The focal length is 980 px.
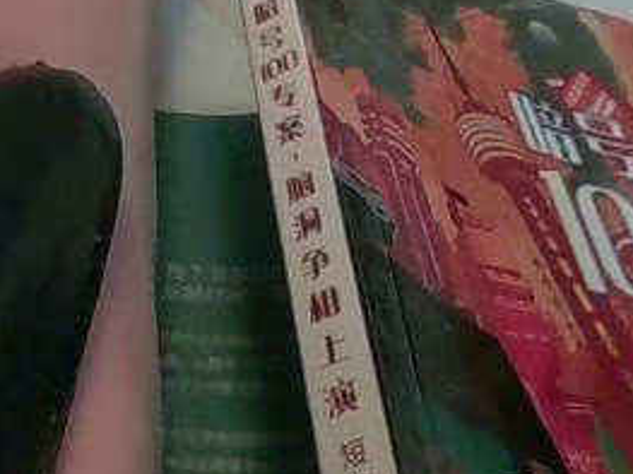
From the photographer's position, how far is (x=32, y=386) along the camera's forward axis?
76mm

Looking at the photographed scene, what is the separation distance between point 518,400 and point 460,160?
43 millimetres

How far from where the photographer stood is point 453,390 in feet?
0.42

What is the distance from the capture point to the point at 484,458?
125 mm

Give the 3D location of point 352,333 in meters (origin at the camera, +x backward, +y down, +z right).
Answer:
(-0.121, 0.011, 0.004)

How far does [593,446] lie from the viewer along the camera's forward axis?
0.464ft

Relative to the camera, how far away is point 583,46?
0.21 m

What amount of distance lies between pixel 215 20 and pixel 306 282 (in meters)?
0.14

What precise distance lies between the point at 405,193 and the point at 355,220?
0.02 metres

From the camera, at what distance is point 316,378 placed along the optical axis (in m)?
0.12

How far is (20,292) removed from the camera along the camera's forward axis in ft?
0.24

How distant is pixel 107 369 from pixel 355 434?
3.2 cm

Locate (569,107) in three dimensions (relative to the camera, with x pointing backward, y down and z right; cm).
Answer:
(-19.7, -2.6, 5.1)

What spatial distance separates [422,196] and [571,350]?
33 millimetres

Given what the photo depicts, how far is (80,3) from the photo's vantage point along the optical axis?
0.426 feet

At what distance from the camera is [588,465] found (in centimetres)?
13.8

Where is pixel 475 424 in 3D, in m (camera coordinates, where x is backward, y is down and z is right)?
(-0.127, 0.023, 0.020)
